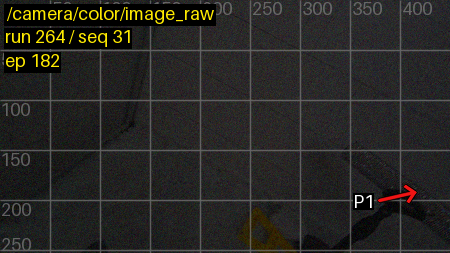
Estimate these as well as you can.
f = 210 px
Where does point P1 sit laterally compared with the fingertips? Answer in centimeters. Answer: I'd say 34.1 cm right.
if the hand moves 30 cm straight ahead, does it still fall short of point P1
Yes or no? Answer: no
